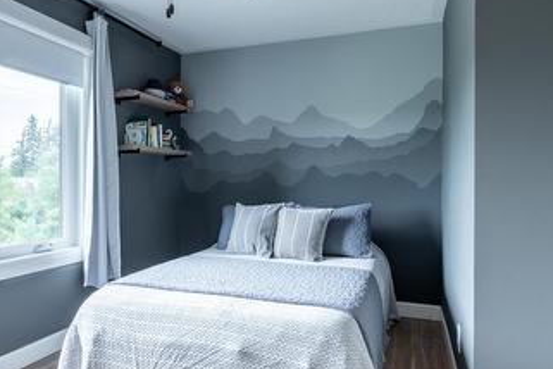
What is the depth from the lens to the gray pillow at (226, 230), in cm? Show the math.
Edge pixels: (229, 204), (222, 250)
True span across the view ≈ 38.0 cm
Span in the image = √((229 - 222)² + (250 - 204)²) = 47 px
Focal length ≈ 380 px
Distance = focal length × true span / span in the image = 380 × 38.0 / 47 = 307.2 cm
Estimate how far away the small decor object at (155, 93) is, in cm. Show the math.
Edge pixels: (144, 89), (167, 96)
True span across the view ≈ 20.1 cm
Span in the image = √((167 - 144)² + (96 - 89)²) = 24 px
Distance = focal length × true span / span in the image = 380 × 20.1 / 24 = 318.3 cm
